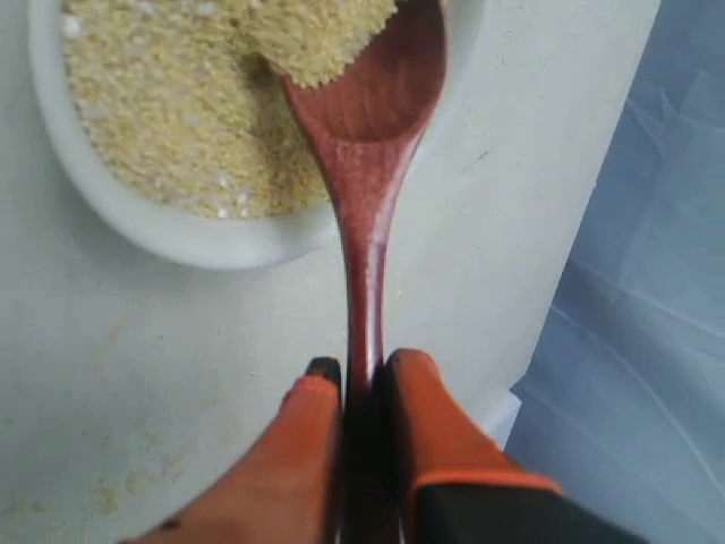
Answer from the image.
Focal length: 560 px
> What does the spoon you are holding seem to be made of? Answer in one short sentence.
The spoon seems to be made of wood.
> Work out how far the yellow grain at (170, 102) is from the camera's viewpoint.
Approx. 12.0 centimeters.
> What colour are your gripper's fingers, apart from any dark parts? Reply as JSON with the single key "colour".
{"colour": "orange"}
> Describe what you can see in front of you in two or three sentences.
Your gripper is holding a reddish-brown spoon that carries a heap of yellowish grains over a white bowl holding more of them. The bowl sits on a pale surface with a few smudges and scattered bits. A wrinkled, light bluish-grey sheet lies along the right side.
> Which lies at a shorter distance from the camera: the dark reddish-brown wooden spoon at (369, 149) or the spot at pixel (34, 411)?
The dark reddish-brown wooden spoon at (369, 149).
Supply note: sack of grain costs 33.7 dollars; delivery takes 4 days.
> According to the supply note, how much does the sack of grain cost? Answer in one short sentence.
The sack of grain costs 33.7 dollars.
